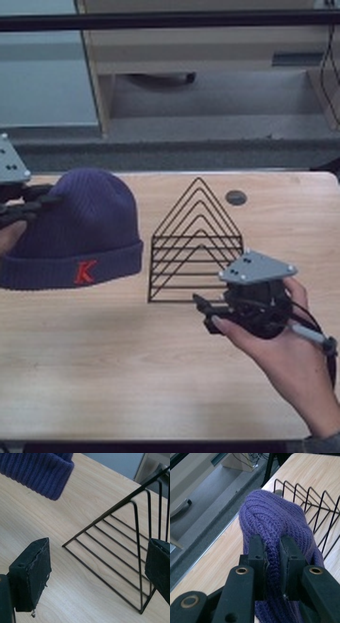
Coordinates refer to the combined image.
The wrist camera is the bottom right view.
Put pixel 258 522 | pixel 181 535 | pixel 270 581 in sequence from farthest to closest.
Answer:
pixel 181 535 → pixel 258 522 → pixel 270 581

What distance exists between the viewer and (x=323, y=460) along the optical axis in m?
0.600

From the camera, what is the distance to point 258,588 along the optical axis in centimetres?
8.0

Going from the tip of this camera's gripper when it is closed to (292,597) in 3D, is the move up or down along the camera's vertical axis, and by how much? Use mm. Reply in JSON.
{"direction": "down", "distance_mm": 24}

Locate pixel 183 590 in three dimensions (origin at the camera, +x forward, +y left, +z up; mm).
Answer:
(515, 242, -178)

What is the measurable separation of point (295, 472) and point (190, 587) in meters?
0.586

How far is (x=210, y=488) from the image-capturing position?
1849 mm

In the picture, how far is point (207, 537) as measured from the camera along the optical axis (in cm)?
143.0

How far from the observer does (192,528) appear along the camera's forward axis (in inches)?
62.16

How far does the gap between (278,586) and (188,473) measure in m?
1.435

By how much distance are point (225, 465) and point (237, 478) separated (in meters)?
0.348

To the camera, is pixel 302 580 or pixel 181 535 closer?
pixel 302 580

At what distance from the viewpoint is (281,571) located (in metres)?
0.090

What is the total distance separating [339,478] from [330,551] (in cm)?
27.7

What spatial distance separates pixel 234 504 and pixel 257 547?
1.502m

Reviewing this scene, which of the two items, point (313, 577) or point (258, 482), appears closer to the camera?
point (313, 577)

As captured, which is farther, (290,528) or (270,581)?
(290,528)

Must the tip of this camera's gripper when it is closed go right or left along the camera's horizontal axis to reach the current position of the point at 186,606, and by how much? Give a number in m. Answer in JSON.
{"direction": "left", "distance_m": 0.034}

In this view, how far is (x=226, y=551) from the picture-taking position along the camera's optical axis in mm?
537

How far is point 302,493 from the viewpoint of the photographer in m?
0.551

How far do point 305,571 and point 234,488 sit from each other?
1719mm

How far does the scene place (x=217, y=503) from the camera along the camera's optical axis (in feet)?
5.398

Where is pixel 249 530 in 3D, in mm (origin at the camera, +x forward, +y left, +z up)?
(119, 4, 6)

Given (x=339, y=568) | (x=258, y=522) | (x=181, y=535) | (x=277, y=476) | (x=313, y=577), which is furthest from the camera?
(x=181, y=535)

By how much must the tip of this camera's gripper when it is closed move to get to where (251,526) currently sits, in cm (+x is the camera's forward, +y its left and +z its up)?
(0.5, 1.2, 1.6)

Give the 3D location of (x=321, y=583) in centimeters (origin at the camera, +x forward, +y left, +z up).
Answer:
(6.2, -2.7, -1.9)

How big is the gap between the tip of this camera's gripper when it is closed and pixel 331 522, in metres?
0.360
